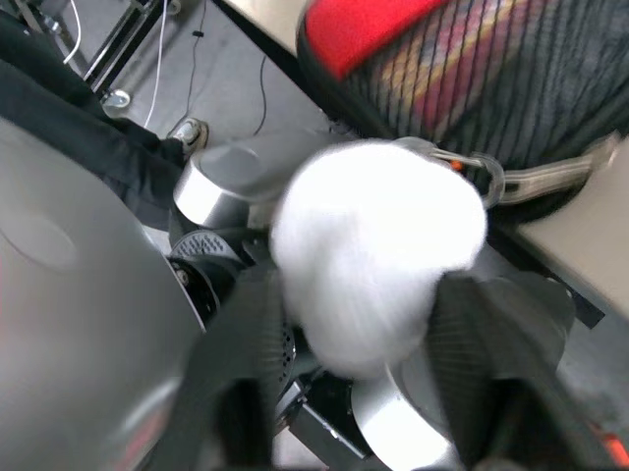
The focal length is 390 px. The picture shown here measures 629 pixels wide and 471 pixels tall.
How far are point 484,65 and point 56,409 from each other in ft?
0.732

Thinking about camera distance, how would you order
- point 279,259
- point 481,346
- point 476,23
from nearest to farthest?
point 481,346 < point 279,259 < point 476,23

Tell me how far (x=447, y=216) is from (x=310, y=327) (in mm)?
40

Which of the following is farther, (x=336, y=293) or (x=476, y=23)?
(x=476, y=23)

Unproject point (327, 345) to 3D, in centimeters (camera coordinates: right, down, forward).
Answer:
(0.4, 2.5, 8.8)

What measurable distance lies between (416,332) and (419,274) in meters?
0.013

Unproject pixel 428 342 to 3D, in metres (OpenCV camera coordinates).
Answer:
(0.027, 0.024, 0.087)

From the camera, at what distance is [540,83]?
0.175m

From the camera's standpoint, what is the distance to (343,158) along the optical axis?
0.095 metres

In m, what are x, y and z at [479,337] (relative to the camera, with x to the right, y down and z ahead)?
(0.030, 0.018, 0.068)

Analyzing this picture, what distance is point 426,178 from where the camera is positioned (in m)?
0.092

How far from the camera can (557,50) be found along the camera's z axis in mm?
176

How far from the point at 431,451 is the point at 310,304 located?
175 mm

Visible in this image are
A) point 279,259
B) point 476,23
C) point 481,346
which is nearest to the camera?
point 481,346

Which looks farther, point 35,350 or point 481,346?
point 35,350

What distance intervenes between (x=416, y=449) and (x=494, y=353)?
185 millimetres

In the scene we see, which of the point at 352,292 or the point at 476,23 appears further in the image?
the point at 476,23

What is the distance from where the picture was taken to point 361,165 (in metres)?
0.093

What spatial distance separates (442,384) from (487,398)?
0.016 m

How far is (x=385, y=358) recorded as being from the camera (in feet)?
0.286

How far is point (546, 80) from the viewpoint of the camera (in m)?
0.174

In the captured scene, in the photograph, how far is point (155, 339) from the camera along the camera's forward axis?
127mm

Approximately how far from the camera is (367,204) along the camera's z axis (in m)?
0.085
